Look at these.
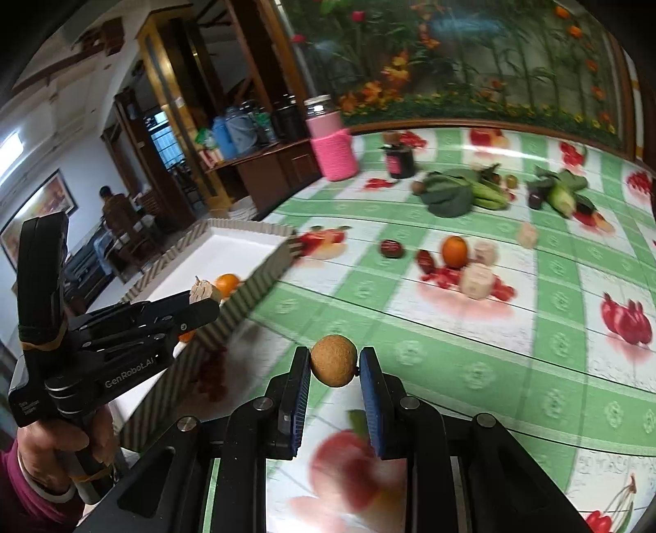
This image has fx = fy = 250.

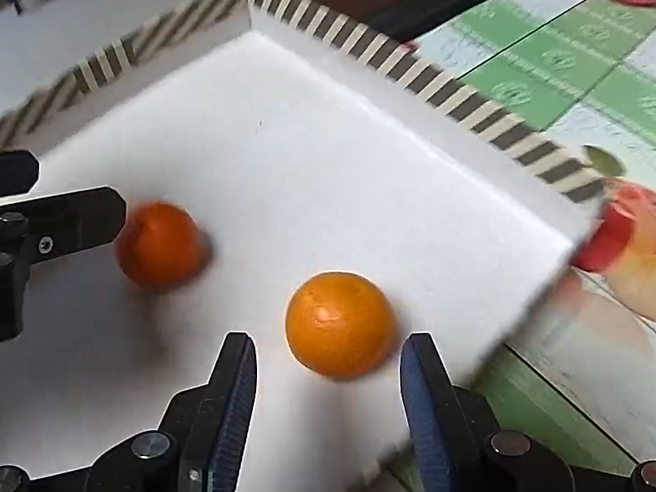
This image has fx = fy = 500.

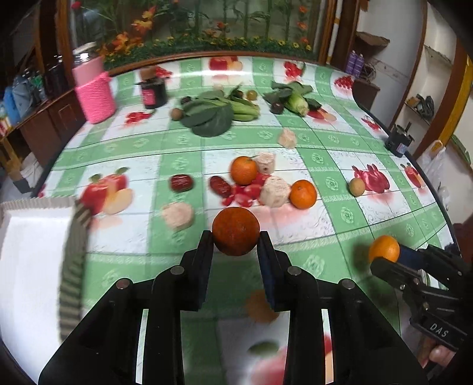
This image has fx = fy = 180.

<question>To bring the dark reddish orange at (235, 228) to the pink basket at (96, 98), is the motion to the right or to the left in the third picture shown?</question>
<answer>left</answer>
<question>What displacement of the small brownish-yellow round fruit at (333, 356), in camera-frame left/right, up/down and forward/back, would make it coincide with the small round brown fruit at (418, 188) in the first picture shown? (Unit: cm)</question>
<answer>right: 13.3 centimeters, up: 18.8 centimeters and forward: 23.7 centimeters</answer>
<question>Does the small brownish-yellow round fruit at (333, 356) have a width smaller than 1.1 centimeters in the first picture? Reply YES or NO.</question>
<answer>NO</answer>
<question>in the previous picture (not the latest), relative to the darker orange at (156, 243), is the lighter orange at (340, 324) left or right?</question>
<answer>right</answer>
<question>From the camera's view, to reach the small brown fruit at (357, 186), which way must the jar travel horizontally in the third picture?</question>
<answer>right</answer>
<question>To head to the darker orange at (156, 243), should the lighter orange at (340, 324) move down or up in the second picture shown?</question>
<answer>up</answer>
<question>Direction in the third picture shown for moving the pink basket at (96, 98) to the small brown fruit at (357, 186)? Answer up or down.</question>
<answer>down</answer>
